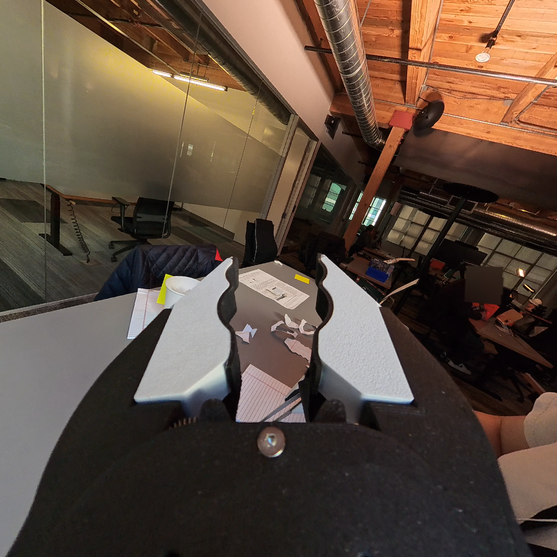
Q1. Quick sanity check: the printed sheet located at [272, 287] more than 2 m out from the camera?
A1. Nope

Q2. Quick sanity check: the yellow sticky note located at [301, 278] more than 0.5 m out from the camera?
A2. Yep

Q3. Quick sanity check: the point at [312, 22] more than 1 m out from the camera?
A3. Yep

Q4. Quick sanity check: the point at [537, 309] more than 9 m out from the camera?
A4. Nope

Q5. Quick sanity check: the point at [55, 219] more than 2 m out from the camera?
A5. Yep

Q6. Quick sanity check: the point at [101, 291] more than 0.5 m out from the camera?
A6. Yep

